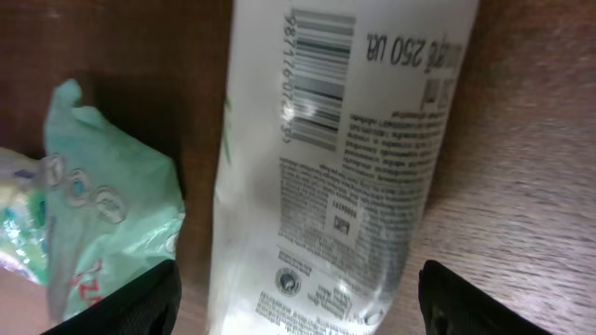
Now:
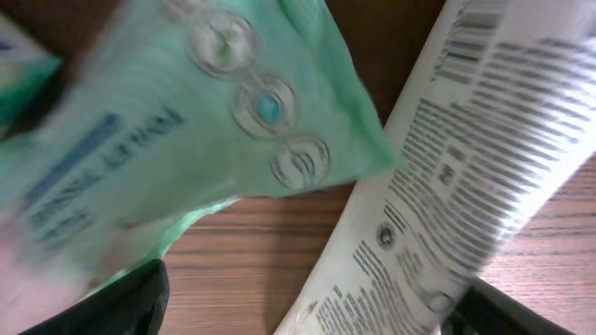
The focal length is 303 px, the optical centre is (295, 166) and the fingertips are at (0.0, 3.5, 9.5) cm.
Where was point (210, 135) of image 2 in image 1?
[66, 219]
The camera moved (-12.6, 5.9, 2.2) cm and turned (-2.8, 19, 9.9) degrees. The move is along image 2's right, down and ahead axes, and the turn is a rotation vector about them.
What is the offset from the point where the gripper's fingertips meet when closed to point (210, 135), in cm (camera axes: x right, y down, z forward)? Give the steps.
Match in image 1: (66, 219)
Lens distortion: small
Corrected for the turn = (66, 219) rotated by (2.8, -19, -9.9) degrees = (-130, 287)
Shift in x = -130 − 210 = -340 px
Pixels from centre = -130 − 295 = -425 px
Depth = (focal length × move right − pixels from centre × move ahead) ÷ shift = (303 × (-12.6) − (-425) × 2.2) ÷ (-340) = (-3817.8 − (-935)) ÷ (-340) = -2882.8 ÷ (-340) = 8.5 cm
Right of the camera = (x − centre x) × depth ÷ focal length = (210 − 295) × 8.5 ÷ 303 = -2.4 cm
Down from the camera = (y − centre y) × depth ÷ focal length = (135 − 166) × 8.5 ÷ 303 = -0.9 cm
From the fingertips = (right, down, depth) − fingertips = (-2.4, -0.9, 8.5) − (0.0, 3.5, 9.5) = (-2.4, -4.4, -1.0) cm
Between the fingers? no
